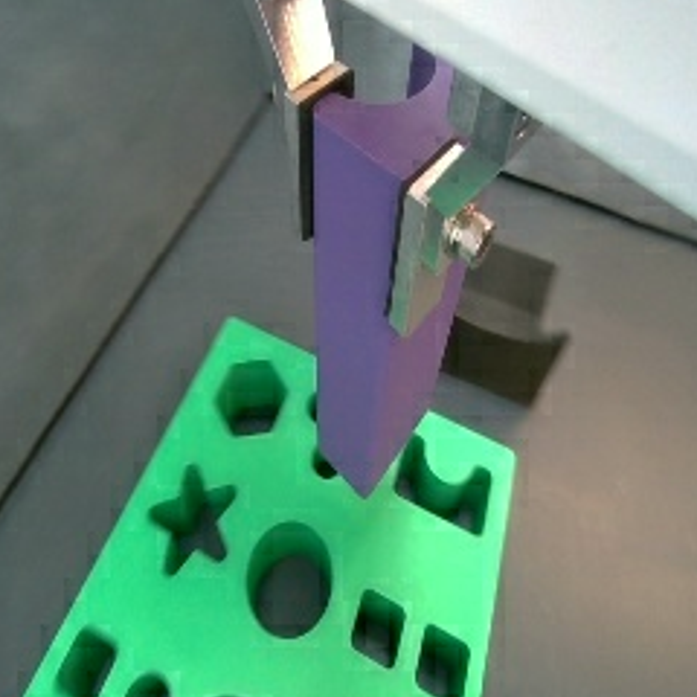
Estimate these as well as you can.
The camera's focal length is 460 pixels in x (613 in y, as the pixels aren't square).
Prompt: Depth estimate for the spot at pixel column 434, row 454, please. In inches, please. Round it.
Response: approx. 12 inches

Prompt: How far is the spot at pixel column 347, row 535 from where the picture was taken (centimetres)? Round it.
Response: approx. 29 centimetres

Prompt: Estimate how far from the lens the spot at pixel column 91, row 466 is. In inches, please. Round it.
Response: approx. 14 inches

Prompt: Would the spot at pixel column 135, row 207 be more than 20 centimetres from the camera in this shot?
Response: yep

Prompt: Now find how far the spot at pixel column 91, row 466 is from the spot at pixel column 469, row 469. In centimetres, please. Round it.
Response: approx. 29 centimetres

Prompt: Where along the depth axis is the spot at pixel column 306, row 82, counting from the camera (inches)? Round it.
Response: approx. 5 inches

